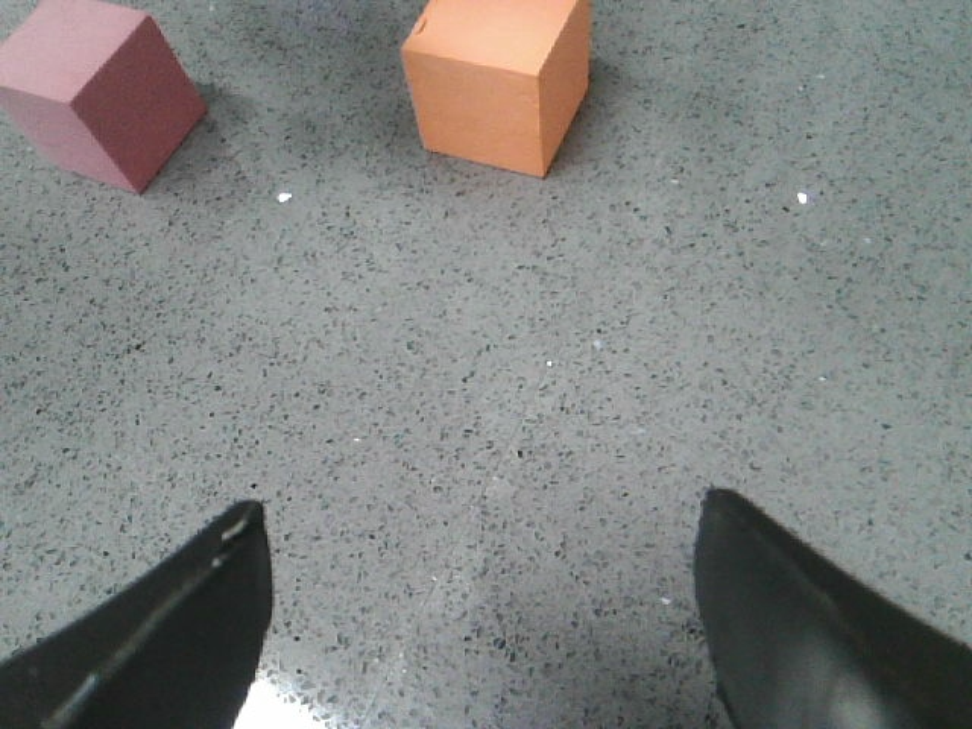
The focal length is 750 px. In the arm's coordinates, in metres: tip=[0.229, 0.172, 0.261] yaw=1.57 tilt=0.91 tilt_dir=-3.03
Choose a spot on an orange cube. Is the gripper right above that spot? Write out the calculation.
Orange cube: at (494, 67)
Where the gripper would land: (569, 680)
Offset right in the picture ≈ -0.008 m
Offset up in the picture ≈ 0.216 m
Picture right, in the arm's axes = (cos(yaw), sin(yaw)) = (cos(1.57), sin(1.57)) = (0.001, 1.000)
Picture up, in the arm's axes = (-sin(yaw), cos(yaw)) = (-1.000, 0.001)
Move = offset right × picture right + offset up × picture up = -0.008 × (0.001, 1.000) + 0.216 × (-1.000, 0.001) = (-0.216, -0.008) m
Goal = tip + move = (0.229, 0.172) + (-0.216, -0.008) = (0.013, 0.164) m
Distance to move = √((-0.216)² + (-0.008)²) = 0.216 m
Lined up (within 0.02 m)? 0.216 ≥ 0.02, so no
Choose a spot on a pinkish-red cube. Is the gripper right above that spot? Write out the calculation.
Pinkish-red cube: at (96, 90)
Where the gripper would land: (569, 680)
Offset right in the picture ≈ -0.181 m
Offset up in the picture ≈ 0.234 m
Picture right, in the arm's axes = (cos(yaw), sin(yaw)) = (cos(1.57), sin(1.57)) = (0.001, 1.000)
Picture up, in the arm's axes = (-sin(yaw), cos(yaw)) = (-1.000, 0.001)
Move = offset right × picture right + offset up × picture up = -0.181 × (0.001, 1.000) + 0.234 × (-1.000, 0.001) = (-0.234, -0.181) m
Goal = tip + move = (0.229, 0.172) + (-0.234, -0.181) = (-0.005, -0.009) m
Distance to move = √((-0.234)² + (-0.181)²) = 0.296 m
Lined up (within 0.02 m)? 0.296 ≥ 0.02, so no
